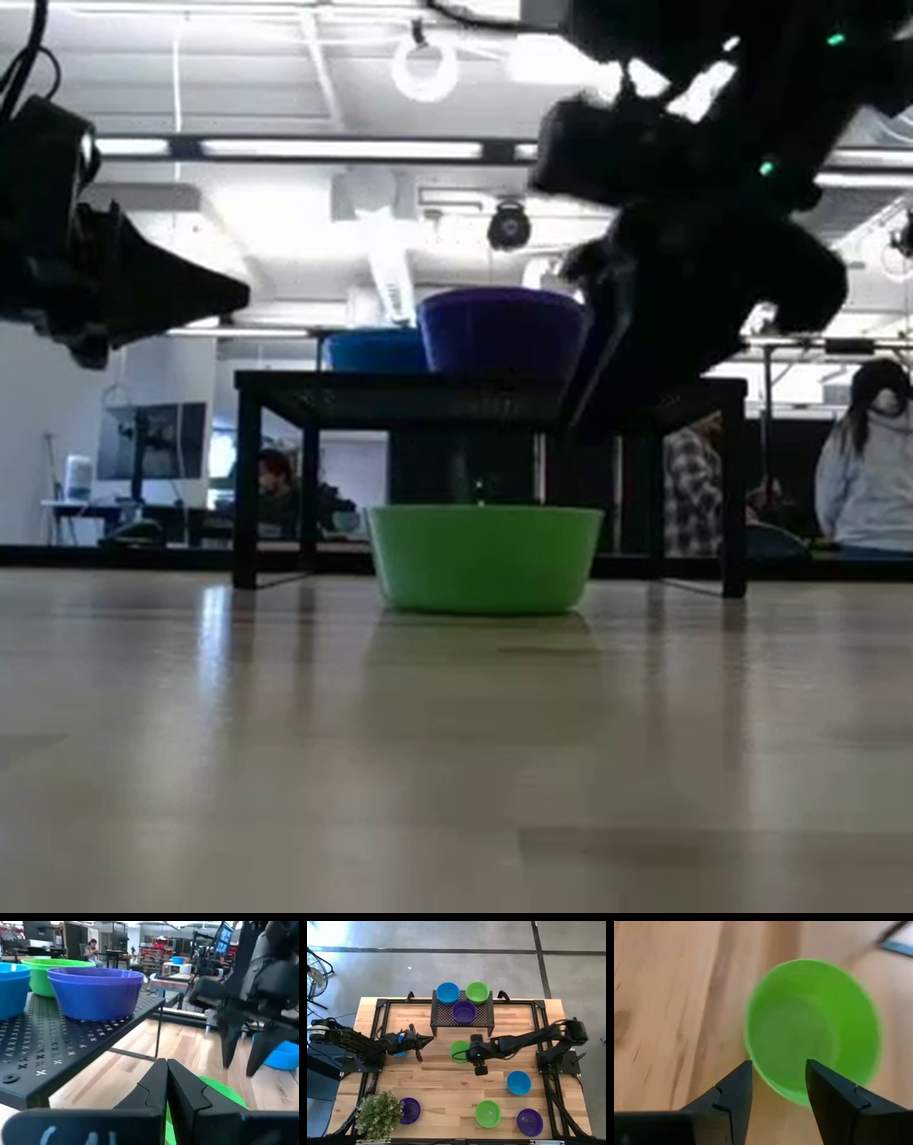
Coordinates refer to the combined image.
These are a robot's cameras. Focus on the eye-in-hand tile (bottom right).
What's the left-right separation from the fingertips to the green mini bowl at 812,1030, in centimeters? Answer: That's 4.1 centimeters to the right.
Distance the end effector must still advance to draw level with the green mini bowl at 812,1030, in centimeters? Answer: About 9.8 centimeters along the axis.
